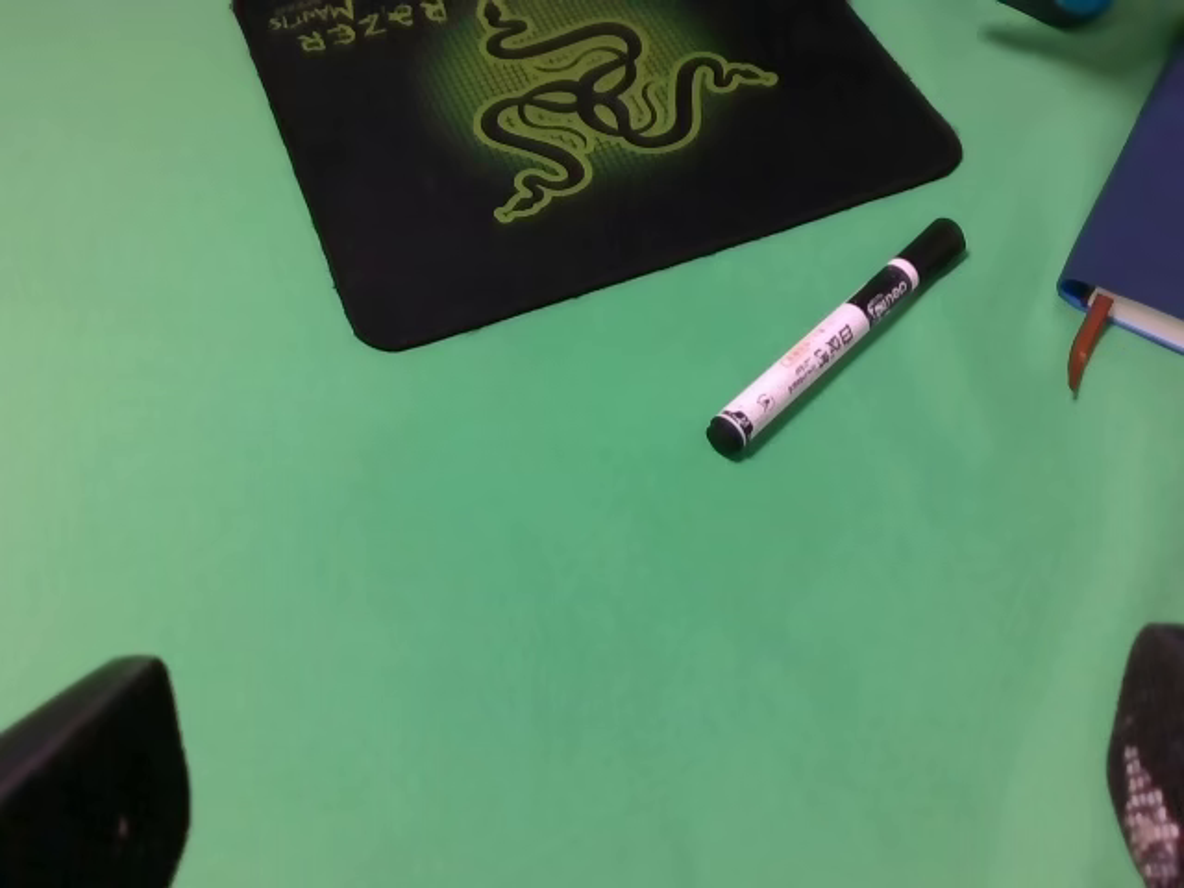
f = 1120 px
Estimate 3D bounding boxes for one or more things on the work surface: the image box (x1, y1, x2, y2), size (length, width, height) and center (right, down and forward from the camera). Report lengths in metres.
- black and white marker: [707, 218, 966, 457], [0.147, 0.017, 0.015], [0.097, -0.042, 0.438] m

